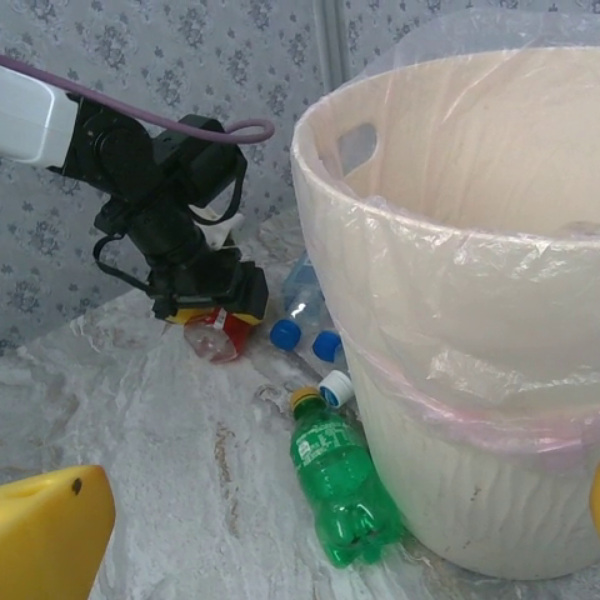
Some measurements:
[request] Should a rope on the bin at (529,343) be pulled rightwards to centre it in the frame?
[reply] No.
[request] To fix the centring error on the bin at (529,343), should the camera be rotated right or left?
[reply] Right.
